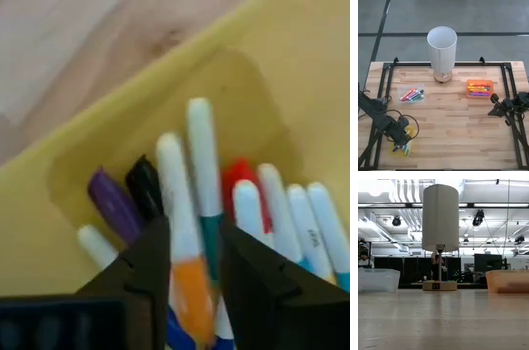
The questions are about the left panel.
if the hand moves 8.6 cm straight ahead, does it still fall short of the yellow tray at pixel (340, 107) no
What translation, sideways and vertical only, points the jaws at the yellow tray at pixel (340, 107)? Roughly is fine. 7 cm to the right, 4 cm up
